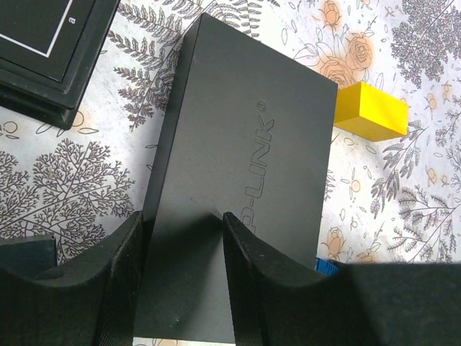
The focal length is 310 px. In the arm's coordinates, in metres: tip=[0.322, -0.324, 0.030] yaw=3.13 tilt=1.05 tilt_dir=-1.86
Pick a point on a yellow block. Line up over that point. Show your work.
Yellow block: at (370, 112)
Going straight down, the gripper lands at: (186, 215)
Error right in the image: about 0.133 m
Error up in the image: about 0.069 m
Image right, in the arm's axes = (cos(yaw), sin(yaw)) = (cos(3.13), sin(3.13)) = (-1.000, 0.012)
Image up, in the arm's axes = (-sin(yaw), cos(yaw)) = (-0.012, -1.000)
Move = error right * image right + error up * image up = 0.133 * (-1.000, 0.012) + 0.069 * (-0.012, -1.000) = (-0.134, -0.067) m
New position = tip + move = (0.322, -0.324) + (-0.134, -0.067) = (0.188, -0.391) m
Length of the move = sqrt((-0.134)^2 + (-0.067)^2) = 0.150 m
Lined up already (within 0.02 m)? 0.150 >= 0.02, so no
